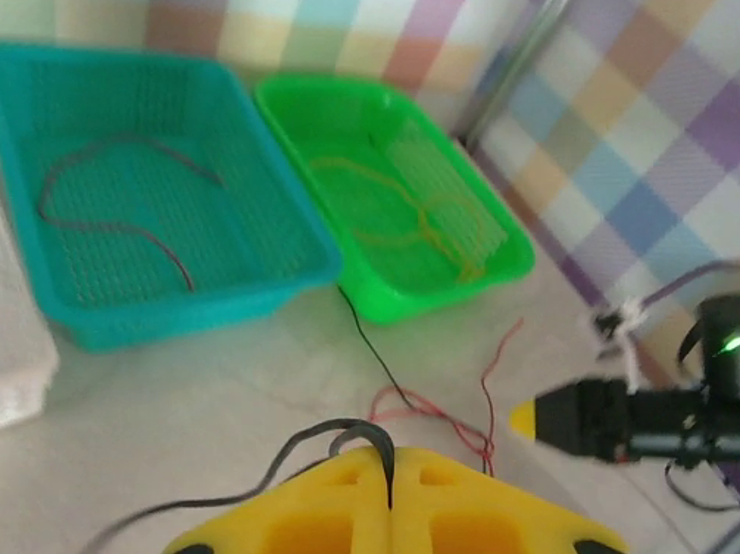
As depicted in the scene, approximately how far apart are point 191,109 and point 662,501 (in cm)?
73.2

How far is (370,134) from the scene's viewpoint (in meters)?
0.88

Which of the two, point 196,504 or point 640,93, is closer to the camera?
point 196,504

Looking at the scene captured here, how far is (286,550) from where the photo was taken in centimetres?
7.5

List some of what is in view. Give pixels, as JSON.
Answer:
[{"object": "thin black cable", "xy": [340, 423]}, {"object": "thin red cable", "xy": [427, 407]}]

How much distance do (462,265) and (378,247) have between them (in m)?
0.12

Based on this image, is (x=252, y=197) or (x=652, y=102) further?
(x=652, y=102)

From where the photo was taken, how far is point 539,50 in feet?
3.08

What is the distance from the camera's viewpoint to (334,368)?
60.6cm

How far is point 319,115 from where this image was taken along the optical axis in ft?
2.64

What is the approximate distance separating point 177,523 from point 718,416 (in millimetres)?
410

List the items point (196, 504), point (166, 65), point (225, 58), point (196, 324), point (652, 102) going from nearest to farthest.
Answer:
point (196, 504) → point (196, 324) → point (166, 65) → point (225, 58) → point (652, 102)

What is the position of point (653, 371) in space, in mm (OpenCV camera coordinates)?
(433, 144, 869)

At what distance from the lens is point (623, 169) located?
0.86m

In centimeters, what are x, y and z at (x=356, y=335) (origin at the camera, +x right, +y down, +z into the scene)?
(-1.4, 6.5, 64.7)

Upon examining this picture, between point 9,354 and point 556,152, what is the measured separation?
81.4 centimetres

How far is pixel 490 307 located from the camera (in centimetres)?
76.8

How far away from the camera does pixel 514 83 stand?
3.225 ft
